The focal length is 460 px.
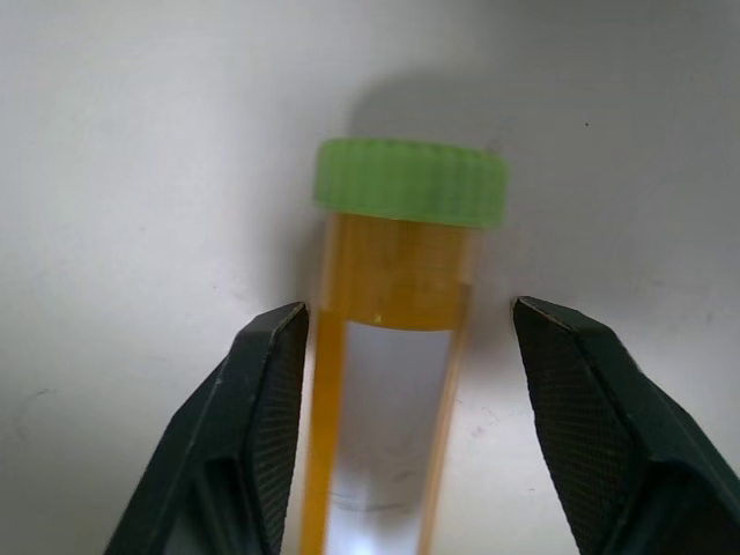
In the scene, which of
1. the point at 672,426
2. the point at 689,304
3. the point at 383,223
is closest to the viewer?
the point at 672,426

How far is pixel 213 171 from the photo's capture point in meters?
0.098

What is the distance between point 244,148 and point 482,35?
5.4 centimetres

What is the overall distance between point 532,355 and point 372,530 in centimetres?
5.0

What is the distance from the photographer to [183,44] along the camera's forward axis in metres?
0.093

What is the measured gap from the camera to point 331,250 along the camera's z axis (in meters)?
0.094

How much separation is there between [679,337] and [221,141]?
112 mm

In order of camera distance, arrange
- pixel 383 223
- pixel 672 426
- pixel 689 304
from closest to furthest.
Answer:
pixel 672 426, pixel 383 223, pixel 689 304

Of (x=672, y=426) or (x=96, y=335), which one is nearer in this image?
(x=672, y=426)

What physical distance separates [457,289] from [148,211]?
6.9cm

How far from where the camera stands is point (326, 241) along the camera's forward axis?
0.098 metres

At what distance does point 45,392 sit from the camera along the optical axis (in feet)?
0.359

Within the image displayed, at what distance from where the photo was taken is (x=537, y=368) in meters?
0.088

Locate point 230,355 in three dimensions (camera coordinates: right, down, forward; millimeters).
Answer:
(-21, 13, 73)

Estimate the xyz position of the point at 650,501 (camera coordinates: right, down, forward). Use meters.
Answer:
(0.038, 0.030, 0.060)

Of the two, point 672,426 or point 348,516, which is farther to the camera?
point 348,516

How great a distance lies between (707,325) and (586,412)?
58 mm

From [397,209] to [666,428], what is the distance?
0.165 feet

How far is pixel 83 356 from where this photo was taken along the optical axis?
0.108 meters

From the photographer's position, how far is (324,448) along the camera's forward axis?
0.099m

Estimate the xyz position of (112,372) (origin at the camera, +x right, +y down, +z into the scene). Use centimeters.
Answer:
(-6.0, 2.3, 10.9)

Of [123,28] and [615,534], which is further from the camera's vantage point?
[123,28]

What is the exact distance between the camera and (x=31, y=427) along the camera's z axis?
0.111m
